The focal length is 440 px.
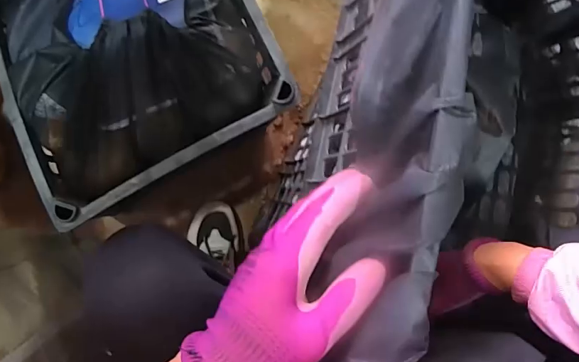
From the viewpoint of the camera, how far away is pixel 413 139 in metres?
0.263

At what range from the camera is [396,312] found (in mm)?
230

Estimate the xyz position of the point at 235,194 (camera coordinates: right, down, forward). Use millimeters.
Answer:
(-98, 25, 790)

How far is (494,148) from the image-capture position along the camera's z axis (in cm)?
46.3

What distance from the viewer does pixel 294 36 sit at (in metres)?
0.796

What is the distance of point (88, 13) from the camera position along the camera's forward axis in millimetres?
483

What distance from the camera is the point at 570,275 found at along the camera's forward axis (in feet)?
0.980

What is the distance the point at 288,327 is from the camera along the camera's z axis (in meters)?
0.243

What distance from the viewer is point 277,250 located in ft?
0.862

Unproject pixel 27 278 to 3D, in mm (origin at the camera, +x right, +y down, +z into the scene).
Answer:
(-293, 104, 410)

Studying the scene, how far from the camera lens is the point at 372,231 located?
0.267m

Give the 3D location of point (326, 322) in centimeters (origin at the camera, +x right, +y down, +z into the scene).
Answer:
(2.0, 8.1, 24.1)
